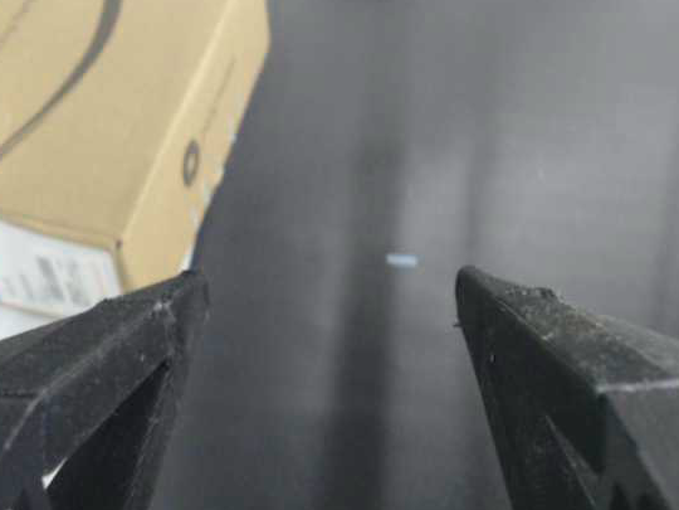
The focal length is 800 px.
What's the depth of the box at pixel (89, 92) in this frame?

36.7 centimetres

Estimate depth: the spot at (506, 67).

59.4 centimetres

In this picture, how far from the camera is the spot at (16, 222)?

32.3 centimetres

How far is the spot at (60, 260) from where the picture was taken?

33.4 centimetres

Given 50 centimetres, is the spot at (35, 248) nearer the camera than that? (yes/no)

Yes

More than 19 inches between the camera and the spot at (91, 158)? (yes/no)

No

